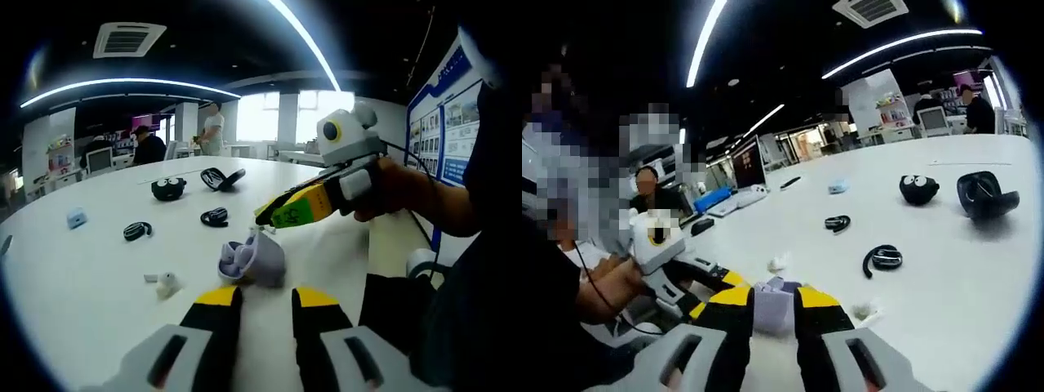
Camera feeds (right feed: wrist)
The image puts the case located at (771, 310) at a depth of 12.0 centimeters.
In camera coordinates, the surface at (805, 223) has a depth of 31.6 centimeters.
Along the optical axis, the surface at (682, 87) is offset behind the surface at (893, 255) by 190.6 centimeters.
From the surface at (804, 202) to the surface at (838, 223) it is 18.6 centimeters.
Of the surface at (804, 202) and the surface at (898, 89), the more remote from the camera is the surface at (898, 89).
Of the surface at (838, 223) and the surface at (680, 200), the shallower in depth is the surface at (838, 223).
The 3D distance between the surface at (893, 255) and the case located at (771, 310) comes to 12.4 centimeters.
